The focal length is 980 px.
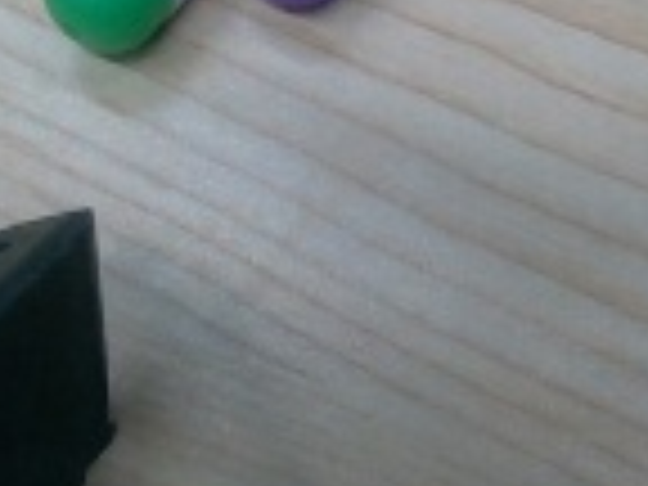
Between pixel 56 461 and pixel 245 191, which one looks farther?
pixel 245 191

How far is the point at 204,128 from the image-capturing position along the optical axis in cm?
12.1

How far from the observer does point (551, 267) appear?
0.109 metres

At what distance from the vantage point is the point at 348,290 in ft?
0.361

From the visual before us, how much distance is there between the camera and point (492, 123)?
11.8 centimetres

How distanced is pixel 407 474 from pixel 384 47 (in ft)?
0.178

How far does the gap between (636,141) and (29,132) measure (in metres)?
0.074

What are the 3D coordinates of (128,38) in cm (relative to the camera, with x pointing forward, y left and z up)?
(12.0, 2.3, 2.5)

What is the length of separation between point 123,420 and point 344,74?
5.0 centimetres

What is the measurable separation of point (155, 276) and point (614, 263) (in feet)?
0.170

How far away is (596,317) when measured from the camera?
10.6 centimetres

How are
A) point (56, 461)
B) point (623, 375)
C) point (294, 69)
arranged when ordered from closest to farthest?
point (56, 461) → point (623, 375) → point (294, 69)

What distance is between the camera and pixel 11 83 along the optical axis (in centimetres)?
12.6

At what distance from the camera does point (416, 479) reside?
0.100m

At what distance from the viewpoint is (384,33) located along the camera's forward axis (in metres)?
0.125

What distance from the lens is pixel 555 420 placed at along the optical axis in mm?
102

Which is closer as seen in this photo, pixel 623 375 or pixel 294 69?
pixel 623 375

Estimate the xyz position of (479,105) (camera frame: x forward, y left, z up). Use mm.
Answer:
(120, -19, 17)

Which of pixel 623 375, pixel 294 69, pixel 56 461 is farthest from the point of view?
pixel 294 69

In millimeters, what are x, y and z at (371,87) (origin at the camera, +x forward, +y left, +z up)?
(122, -6, 19)

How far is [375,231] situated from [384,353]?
0.049 feet

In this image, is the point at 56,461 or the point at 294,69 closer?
the point at 56,461
